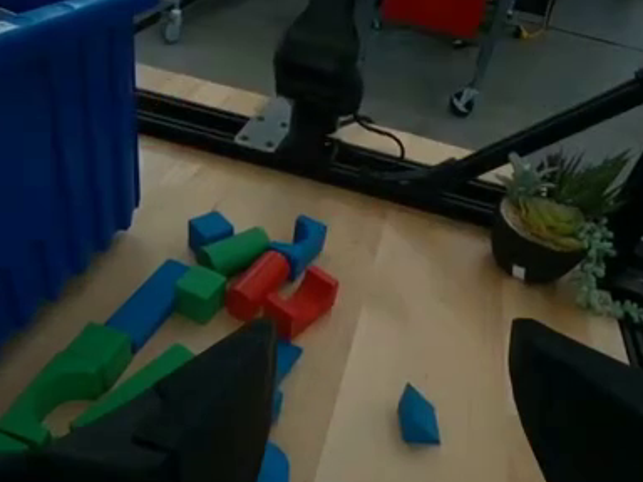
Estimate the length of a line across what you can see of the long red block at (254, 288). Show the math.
Real size ≈ 6.5 cm
Edge pixels: (231, 312), (285, 258)
Apparent size = sqrt((285 - 231)^2 + (312 - 258)^2) = 76 px
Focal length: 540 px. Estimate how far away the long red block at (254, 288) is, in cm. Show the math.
Depth = focal length * real size / apparent size = 540 * 6.5 / 76 = 46.2 cm
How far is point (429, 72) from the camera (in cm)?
308.3
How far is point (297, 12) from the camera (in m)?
3.57
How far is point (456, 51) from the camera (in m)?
3.49
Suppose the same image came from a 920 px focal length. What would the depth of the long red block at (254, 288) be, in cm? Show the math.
Depth = focal length * real size / apparent size = 920 * 6.5 / 76 = 78.7 cm
